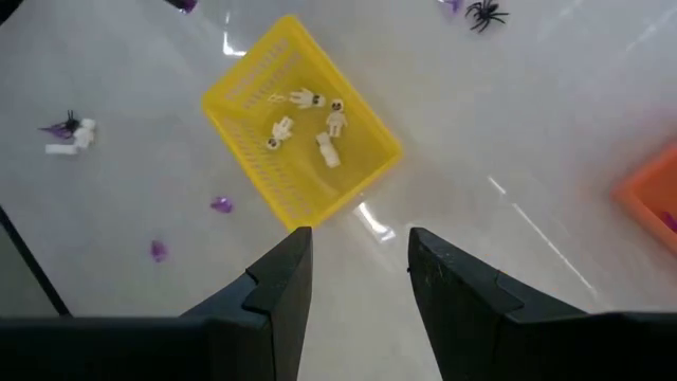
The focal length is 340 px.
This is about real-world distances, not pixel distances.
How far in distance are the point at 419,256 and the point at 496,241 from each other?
9.01 inches

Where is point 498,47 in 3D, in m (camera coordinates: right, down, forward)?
(0.138, -0.120, 0.290)

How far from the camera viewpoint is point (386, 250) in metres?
0.317

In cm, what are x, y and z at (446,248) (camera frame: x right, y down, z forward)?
(2.9, 1.6, 8.9)

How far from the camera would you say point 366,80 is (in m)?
0.321

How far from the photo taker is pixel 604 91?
0.886ft

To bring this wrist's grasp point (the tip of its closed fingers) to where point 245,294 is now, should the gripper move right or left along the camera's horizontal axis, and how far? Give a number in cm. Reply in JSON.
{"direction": "left", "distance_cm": 2.7}

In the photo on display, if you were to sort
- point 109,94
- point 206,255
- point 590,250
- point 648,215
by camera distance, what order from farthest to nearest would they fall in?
point 109,94 > point 206,255 > point 590,250 > point 648,215

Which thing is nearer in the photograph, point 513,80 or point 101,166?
point 513,80

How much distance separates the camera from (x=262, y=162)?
31.5 cm

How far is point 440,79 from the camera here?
0.303m

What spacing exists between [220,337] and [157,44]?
432mm

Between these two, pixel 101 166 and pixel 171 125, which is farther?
pixel 101 166

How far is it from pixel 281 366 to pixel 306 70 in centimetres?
30.0

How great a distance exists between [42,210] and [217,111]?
0.307 m

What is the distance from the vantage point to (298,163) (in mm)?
333

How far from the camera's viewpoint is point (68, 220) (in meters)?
0.420

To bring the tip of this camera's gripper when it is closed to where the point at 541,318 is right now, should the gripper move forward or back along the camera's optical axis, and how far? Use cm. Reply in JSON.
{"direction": "back", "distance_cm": 5.2}

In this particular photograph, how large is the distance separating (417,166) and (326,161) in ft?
0.276

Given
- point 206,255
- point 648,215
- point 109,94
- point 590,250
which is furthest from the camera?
point 109,94

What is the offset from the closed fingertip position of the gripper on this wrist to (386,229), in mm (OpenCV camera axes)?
(36, 19, 208)

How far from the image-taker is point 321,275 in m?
0.334

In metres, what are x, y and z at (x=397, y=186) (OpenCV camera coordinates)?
(0.056, -0.001, 0.314)

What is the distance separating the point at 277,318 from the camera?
0.061 metres

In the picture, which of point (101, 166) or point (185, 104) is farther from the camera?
point (101, 166)

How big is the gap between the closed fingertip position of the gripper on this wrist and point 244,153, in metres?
0.215

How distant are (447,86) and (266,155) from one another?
17.7 centimetres
